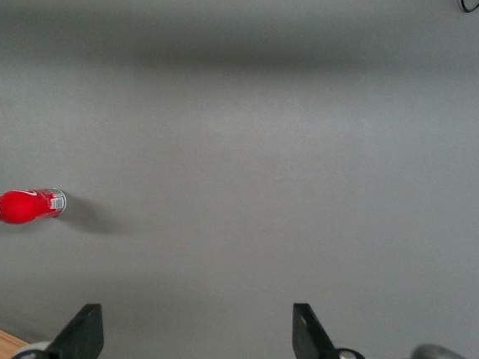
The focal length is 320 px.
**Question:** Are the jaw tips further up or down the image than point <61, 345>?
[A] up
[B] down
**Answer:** A

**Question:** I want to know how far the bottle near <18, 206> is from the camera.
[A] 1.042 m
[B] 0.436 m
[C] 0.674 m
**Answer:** B

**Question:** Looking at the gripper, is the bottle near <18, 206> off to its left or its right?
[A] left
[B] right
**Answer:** A

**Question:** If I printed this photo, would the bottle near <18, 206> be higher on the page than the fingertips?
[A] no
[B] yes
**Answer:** B

